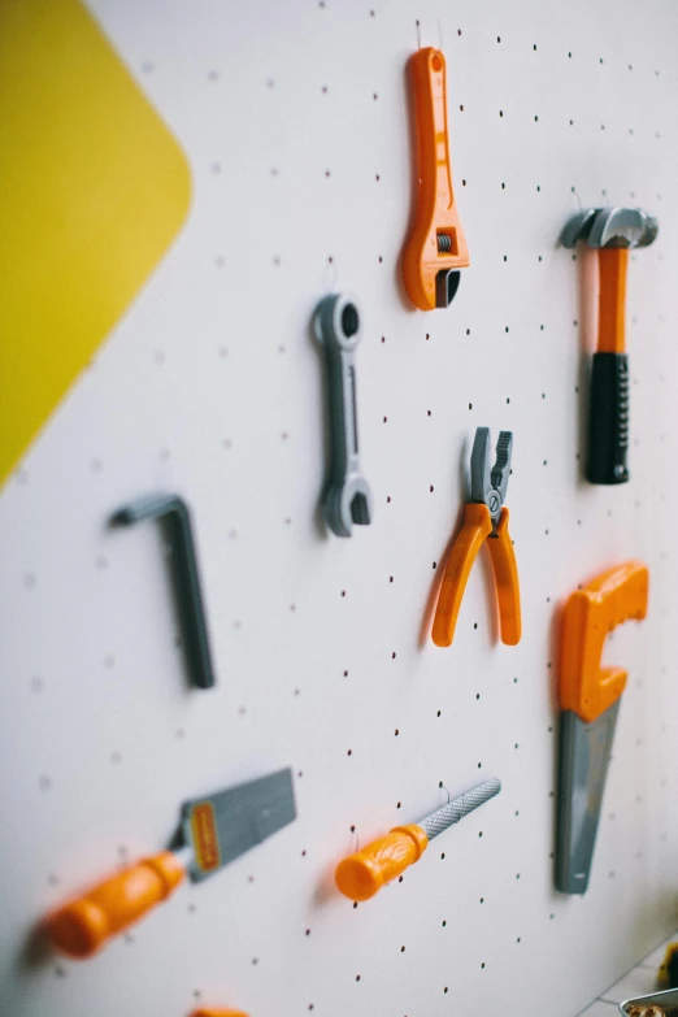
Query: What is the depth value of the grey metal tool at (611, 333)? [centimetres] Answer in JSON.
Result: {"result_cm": 109.7}
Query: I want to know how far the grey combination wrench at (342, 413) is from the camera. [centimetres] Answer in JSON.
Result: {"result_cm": 88.0}
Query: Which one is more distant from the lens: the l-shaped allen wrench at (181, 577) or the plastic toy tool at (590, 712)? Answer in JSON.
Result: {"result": "plastic toy tool"}
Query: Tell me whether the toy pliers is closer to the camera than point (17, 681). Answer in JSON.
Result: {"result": false}
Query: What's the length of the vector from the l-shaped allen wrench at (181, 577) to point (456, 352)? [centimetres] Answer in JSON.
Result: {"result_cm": 26.1}
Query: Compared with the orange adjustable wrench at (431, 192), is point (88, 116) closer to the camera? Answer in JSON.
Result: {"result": true}
